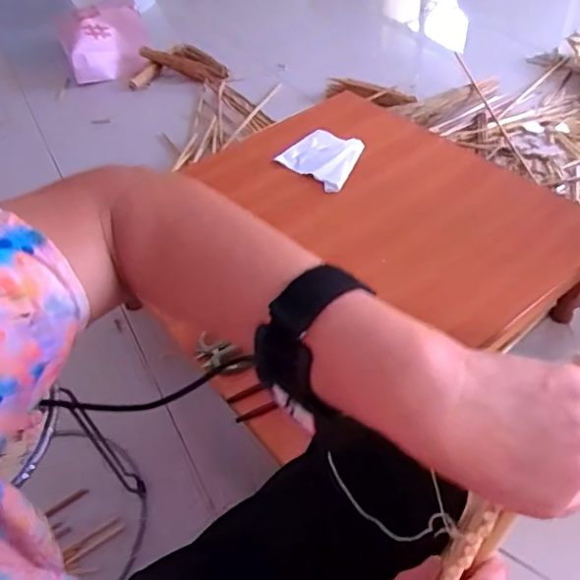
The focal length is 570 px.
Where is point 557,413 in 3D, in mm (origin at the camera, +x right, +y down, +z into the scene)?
(128, 59, 272)

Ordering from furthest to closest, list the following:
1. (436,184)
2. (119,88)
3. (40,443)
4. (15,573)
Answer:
(119,88)
(436,184)
(40,443)
(15,573)

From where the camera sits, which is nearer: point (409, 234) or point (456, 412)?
point (456, 412)

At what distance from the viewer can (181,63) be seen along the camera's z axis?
2174 mm

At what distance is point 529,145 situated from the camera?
1.599m

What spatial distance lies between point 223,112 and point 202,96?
17.8 centimetres

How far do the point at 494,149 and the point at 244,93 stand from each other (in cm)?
96.0

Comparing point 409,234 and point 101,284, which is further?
point 409,234

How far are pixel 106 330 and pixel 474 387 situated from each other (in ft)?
3.311

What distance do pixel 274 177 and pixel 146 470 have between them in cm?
61.8

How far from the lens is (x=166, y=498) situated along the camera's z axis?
967mm

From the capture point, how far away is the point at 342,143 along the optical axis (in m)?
1.214

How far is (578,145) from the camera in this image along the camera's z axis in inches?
61.37

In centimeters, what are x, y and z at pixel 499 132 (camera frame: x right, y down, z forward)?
(60.9, -45.8, 165.0)

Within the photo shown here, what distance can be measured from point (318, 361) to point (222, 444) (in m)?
0.746

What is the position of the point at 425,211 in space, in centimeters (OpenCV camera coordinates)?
(25.0, -14.5, 105.3)

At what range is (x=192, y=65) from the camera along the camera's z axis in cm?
221.2

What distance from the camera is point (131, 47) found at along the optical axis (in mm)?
2268

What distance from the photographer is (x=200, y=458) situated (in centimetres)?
98.6

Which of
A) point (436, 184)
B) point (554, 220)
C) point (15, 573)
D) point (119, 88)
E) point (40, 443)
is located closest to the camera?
point (15, 573)

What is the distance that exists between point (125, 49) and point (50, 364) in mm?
2208

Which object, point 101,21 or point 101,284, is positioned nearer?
point 101,284

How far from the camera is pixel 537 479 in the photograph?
0.913ft
